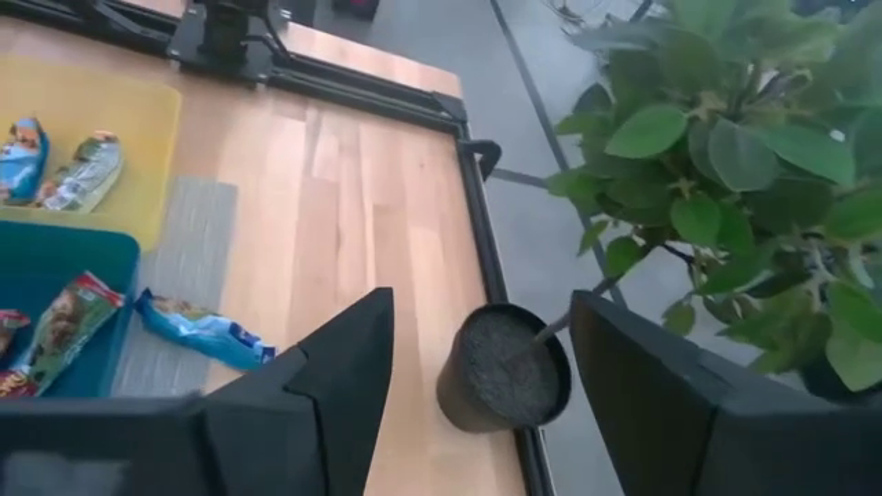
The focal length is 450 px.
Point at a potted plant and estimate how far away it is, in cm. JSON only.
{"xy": [726, 124], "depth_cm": 16.6}
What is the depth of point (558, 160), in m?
2.392
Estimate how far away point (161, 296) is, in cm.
41.0
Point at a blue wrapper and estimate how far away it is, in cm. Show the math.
Position in the image: (190, 325)
Endpoints: (196, 349), (212, 313)
Apparent size = √((212 - 196)² + (349 - 313)²) = 39 px
True size ≈ 3.3 cm
Distance = focal length × true size / apparent size = 450 × 3.3 / 39 = 38.1 cm
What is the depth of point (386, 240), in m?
0.559
